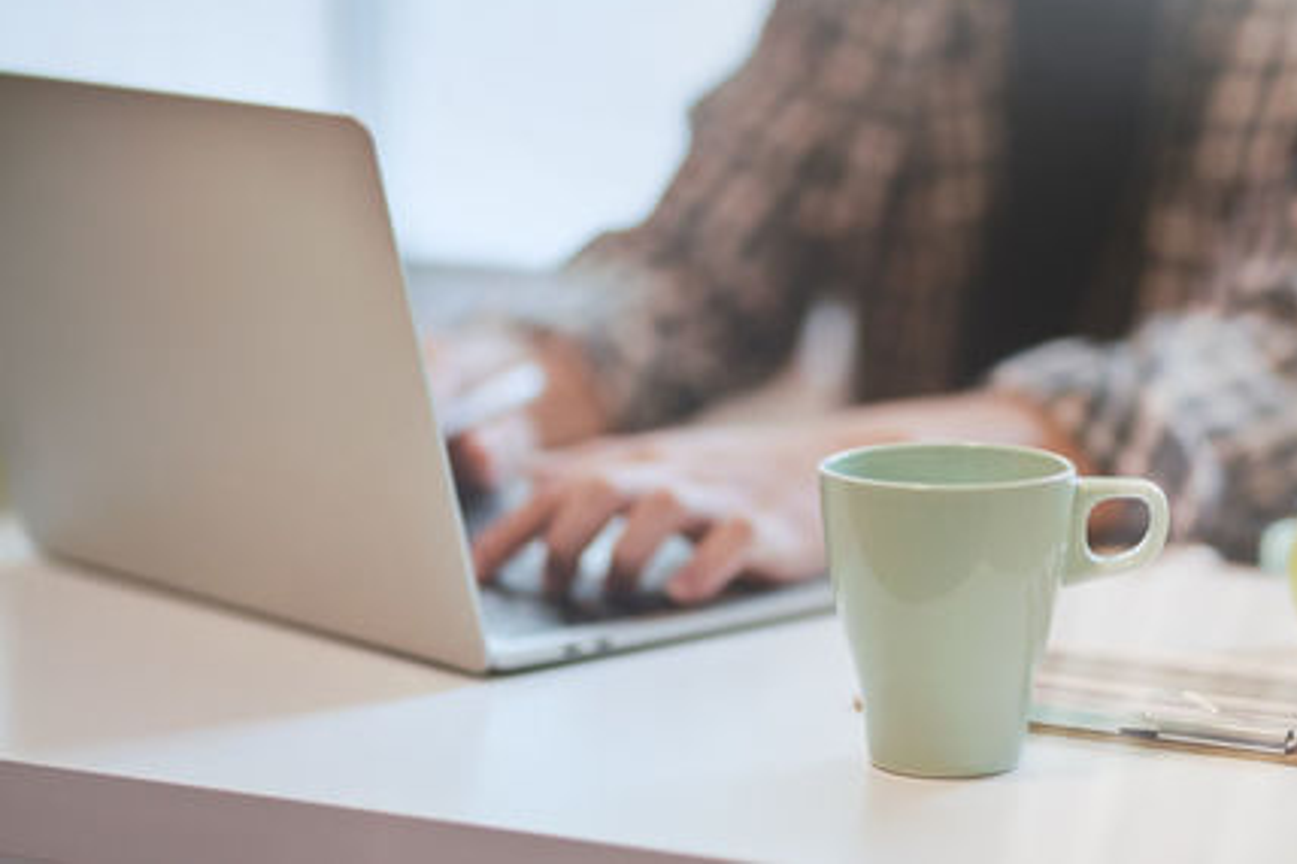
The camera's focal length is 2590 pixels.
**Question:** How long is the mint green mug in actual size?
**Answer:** 4.5 in

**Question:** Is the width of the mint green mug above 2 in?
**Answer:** yes

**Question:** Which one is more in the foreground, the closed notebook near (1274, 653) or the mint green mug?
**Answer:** the mint green mug

